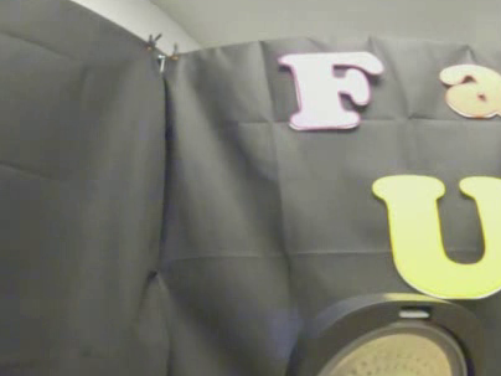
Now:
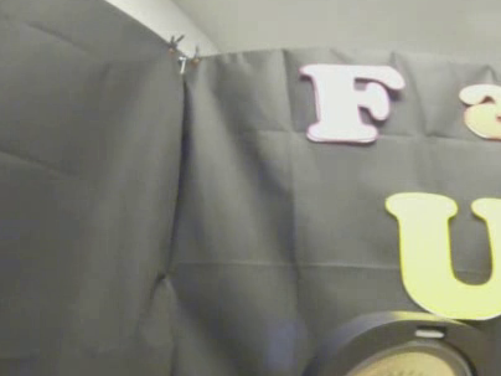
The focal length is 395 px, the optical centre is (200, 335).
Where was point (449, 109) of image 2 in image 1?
[430, 91]
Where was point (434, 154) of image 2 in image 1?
[418, 136]
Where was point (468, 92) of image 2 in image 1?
[448, 73]
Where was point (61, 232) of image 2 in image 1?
[49, 236]
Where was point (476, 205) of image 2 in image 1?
[464, 184]
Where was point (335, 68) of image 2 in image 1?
[313, 57]
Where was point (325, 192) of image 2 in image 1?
[311, 180]
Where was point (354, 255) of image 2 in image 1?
[344, 240]
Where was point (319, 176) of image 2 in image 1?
[304, 164]
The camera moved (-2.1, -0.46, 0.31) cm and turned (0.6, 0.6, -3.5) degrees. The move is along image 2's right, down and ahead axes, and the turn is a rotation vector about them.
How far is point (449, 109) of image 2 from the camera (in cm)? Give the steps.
In image 1: (430, 91)
Lens distortion: too large to triangulate
Depth ≈ 77.0 cm
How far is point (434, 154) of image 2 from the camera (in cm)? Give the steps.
In image 1: (418, 136)
Lens distortion: too large to triangulate
Depth ≈ 78.8 cm
